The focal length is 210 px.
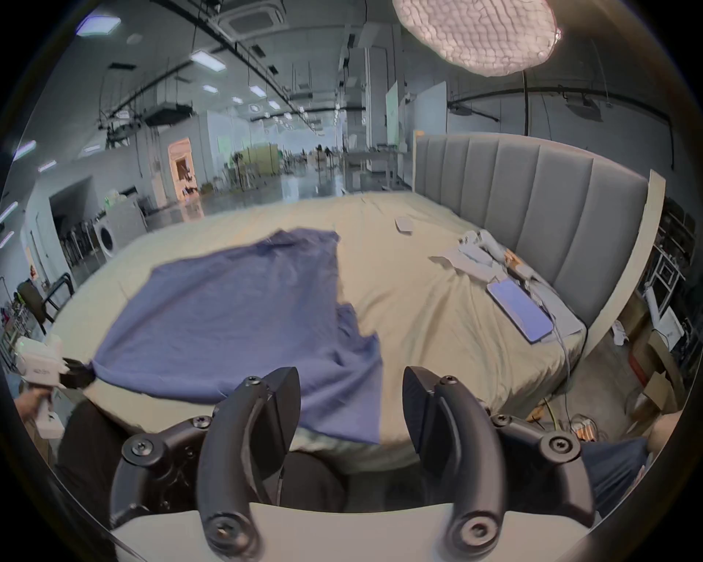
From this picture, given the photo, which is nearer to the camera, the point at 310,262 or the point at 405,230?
the point at 310,262

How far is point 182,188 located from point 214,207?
139.48 inches

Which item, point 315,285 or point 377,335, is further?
point 315,285

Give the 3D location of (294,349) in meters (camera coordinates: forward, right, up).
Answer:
(0.289, -0.085, -0.101)

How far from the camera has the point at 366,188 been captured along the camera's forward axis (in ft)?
12.137

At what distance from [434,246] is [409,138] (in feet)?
12.561

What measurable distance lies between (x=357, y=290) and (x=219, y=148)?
7731mm

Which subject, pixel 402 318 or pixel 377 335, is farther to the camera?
pixel 402 318

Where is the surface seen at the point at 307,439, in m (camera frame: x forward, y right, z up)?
(0.182, -0.049, -0.174)

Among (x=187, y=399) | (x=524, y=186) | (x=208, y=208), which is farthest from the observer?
(x=208, y=208)

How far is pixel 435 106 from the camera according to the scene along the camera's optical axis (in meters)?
2.025

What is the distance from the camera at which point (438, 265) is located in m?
0.466

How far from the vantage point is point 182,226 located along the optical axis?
3.026 ft

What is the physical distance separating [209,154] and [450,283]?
25.258 ft

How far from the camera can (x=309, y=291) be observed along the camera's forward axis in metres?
0.401

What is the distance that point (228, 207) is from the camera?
352.2 centimetres

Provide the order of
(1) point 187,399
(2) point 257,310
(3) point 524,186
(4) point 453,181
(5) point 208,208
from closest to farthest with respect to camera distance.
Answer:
(1) point 187,399, (2) point 257,310, (3) point 524,186, (4) point 453,181, (5) point 208,208

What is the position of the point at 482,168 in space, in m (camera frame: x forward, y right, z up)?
(0.550, 0.448, 0.385)

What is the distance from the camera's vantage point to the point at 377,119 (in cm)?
464.9

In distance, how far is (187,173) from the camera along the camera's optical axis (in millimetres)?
4969

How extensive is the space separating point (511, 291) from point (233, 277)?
2.102 ft

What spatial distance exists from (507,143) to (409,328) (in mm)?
622

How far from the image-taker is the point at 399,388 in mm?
234
